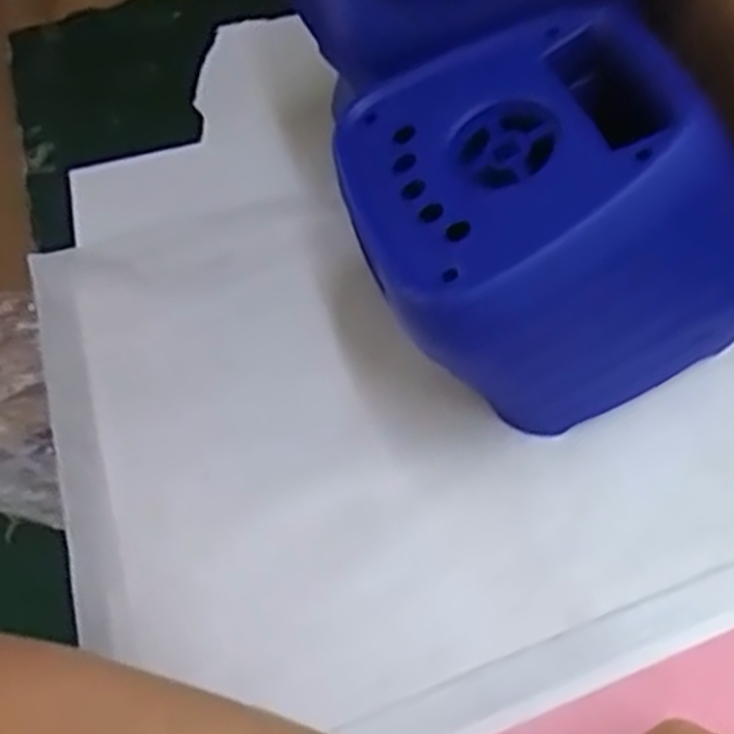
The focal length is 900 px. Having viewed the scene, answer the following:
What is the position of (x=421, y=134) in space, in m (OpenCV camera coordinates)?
(0.028, -0.113, 0.444)

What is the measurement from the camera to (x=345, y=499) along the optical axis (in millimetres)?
470

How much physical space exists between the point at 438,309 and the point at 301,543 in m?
0.148

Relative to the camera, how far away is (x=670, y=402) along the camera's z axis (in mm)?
472

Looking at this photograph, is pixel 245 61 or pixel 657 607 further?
pixel 245 61

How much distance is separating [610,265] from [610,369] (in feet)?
0.226

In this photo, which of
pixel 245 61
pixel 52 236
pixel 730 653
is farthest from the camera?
pixel 245 61

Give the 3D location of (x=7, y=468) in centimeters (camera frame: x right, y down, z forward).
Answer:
(-44.6, 13.0, 124.7)

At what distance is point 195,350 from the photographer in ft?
1.788

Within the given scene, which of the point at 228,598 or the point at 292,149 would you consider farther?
the point at 292,149

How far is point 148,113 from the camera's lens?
0.680 metres

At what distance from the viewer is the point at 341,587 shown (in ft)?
1.453

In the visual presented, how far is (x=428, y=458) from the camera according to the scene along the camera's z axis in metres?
0.475

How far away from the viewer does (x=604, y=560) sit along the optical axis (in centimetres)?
42.5

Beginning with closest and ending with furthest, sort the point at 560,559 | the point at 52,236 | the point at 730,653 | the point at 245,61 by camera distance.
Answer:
the point at 730,653
the point at 560,559
the point at 52,236
the point at 245,61

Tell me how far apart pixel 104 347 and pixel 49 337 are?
0.105 ft

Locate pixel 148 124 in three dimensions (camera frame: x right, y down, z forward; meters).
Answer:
(-0.147, -0.168, 0.669)

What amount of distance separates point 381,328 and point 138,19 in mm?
402

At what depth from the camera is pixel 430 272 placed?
394 millimetres

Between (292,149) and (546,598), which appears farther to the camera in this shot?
(292,149)

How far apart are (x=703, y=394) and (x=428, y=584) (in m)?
0.181

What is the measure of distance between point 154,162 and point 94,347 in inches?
6.31

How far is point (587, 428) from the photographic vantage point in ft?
1.542
